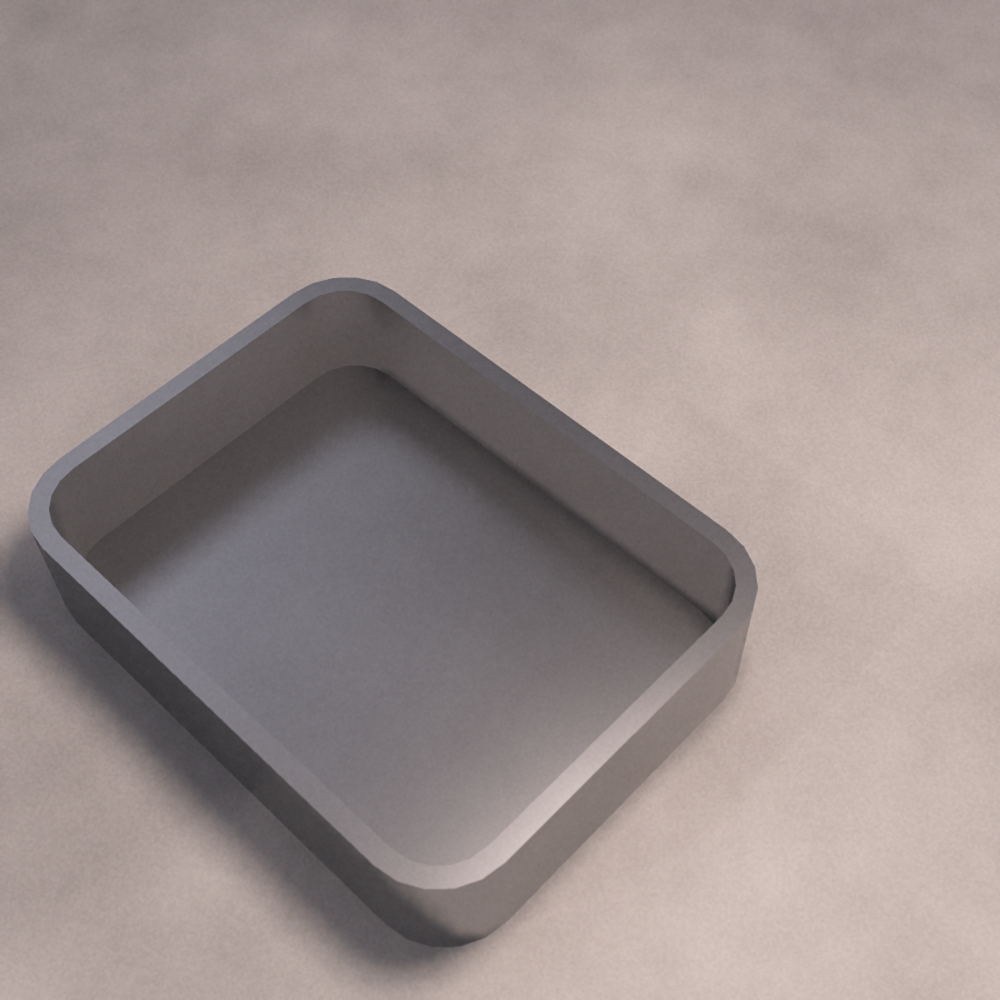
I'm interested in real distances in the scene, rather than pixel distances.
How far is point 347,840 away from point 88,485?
98mm

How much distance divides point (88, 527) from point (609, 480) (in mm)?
108

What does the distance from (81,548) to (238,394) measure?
0.046 metres

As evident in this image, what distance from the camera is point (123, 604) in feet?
0.901

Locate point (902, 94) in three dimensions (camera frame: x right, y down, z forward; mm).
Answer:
(108, -109, 399)

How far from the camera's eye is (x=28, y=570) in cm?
31.2

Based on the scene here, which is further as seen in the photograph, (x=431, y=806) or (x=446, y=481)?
(x=446, y=481)

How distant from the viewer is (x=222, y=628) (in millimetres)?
300

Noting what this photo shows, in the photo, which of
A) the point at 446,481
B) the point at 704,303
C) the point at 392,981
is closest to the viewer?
the point at 392,981

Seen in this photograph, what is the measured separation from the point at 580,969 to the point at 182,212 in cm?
21.4

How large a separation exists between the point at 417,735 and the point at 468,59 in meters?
0.208

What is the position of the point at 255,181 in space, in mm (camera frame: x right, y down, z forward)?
(-63, -82, 382)

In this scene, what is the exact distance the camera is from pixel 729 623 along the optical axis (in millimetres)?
271

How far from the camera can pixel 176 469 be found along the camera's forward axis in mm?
319

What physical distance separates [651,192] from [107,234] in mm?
137

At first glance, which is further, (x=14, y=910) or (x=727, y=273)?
(x=727, y=273)

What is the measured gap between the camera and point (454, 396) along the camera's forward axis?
12.66 inches

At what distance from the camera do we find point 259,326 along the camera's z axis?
31.5 centimetres

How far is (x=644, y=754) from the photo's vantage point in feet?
0.889

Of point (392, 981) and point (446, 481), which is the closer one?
point (392, 981)

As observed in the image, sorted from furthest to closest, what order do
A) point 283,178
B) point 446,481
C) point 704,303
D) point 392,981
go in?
point 283,178
point 704,303
point 446,481
point 392,981

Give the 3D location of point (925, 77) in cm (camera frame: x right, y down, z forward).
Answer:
(11.5, -11.4, 40.3)

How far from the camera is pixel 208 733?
0.276m
